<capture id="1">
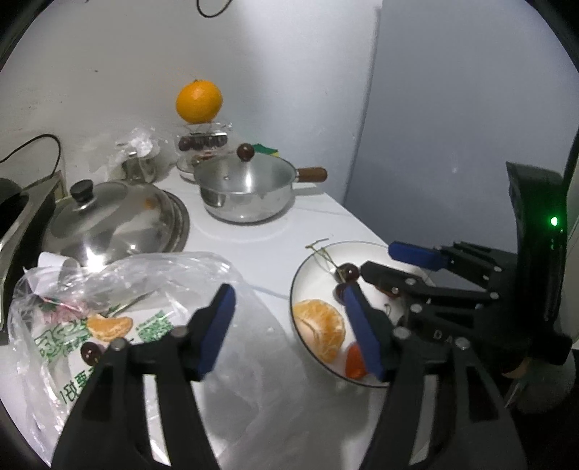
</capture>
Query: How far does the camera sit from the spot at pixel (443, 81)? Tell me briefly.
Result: Roughly 270 millimetres from the viewpoint.
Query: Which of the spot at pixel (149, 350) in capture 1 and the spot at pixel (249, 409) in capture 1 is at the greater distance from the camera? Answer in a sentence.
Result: The spot at pixel (249, 409) in capture 1 is the farther one.
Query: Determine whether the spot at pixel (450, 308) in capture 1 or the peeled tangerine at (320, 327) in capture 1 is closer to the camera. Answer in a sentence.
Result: The spot at pixel (450, 308) in capture 1 is closer.
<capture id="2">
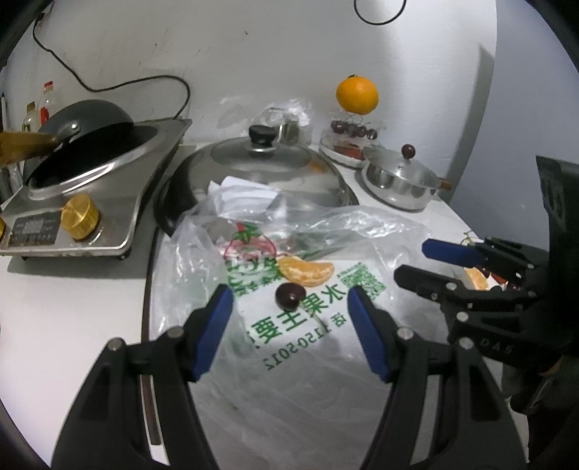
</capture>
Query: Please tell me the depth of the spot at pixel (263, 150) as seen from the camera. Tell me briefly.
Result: Somewhere near 298 millimetres.
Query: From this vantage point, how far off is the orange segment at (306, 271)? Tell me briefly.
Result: Looks like 214 millimetres.
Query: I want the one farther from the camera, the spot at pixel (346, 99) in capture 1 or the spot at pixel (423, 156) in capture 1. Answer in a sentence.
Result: It's the spot at pixel (346, 99) in capture 1.
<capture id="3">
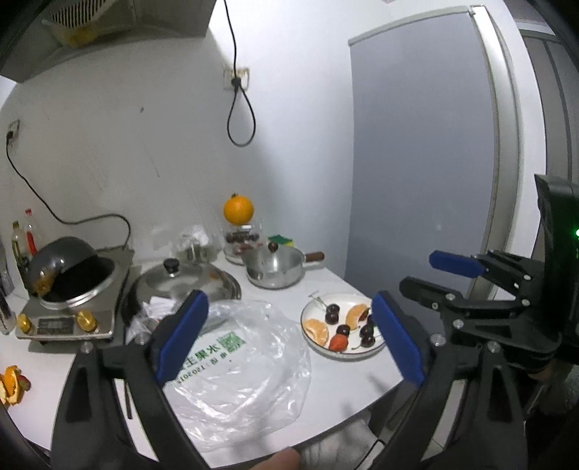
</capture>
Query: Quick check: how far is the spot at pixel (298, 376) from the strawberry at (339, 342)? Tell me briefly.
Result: Just about 91 millimetres.
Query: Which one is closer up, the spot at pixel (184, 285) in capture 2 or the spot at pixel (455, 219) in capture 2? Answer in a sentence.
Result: It's the spot at pixel (184, 285) in capture 2.
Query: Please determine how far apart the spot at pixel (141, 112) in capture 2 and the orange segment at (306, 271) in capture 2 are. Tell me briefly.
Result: Just about 572 millimetres.
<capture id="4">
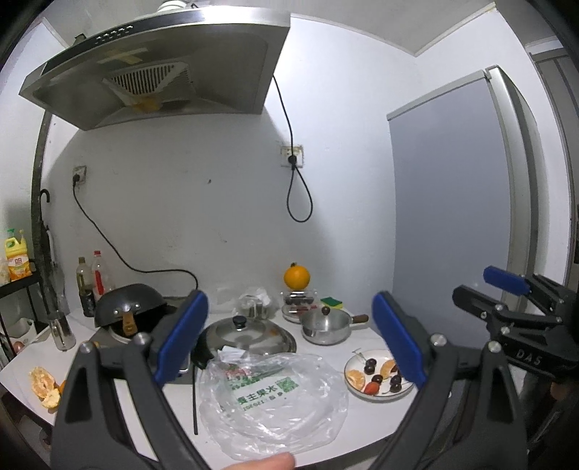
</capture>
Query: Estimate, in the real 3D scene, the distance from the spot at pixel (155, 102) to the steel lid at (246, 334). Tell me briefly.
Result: Roughly 841 millimetres in a straight line.
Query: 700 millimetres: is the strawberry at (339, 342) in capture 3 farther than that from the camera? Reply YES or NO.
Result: NO.
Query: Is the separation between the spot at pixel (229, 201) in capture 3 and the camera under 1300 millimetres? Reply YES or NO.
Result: YES.
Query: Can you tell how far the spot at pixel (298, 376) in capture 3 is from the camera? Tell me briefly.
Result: Somewhere near 304 millimetres.
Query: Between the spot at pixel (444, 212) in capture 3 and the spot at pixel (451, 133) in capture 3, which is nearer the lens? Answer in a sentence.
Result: The spot at pixel (451, 133) in capture 3 is closer to the camera.
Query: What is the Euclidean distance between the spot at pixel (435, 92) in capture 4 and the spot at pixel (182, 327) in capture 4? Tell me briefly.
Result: Approximately 816 millimetres.
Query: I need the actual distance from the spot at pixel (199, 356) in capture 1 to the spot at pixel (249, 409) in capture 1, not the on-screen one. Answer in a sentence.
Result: I'd say 129 millimetres.
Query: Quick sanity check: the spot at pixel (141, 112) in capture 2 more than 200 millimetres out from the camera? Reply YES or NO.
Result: YES.
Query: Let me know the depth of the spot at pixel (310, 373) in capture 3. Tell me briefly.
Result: Estimated at 315 millimetres.
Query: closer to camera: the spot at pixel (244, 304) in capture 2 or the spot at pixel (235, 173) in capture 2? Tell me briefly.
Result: Looks like the spot at pixel (244, 304) in capture 2.
